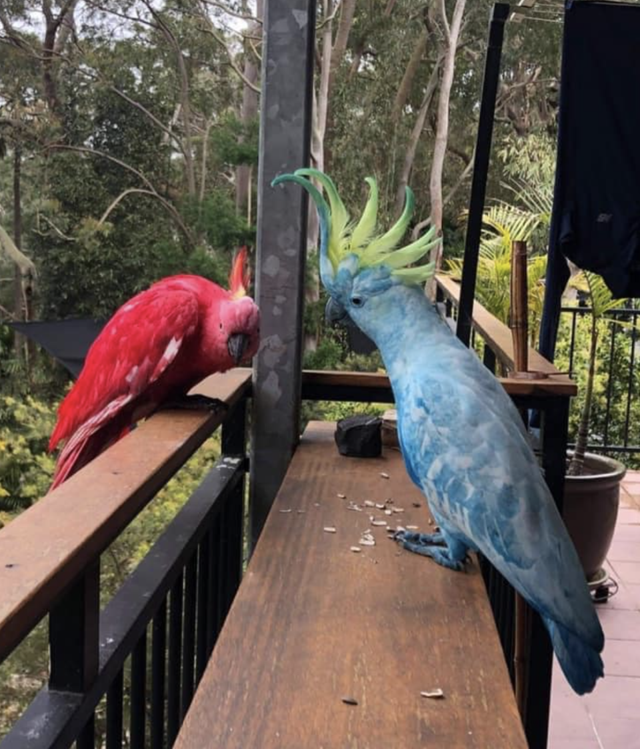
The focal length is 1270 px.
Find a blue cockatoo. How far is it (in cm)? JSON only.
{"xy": [457, 427], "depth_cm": 116.1}
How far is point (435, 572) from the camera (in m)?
1.20
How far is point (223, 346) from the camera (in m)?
1.39
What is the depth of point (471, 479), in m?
1.15
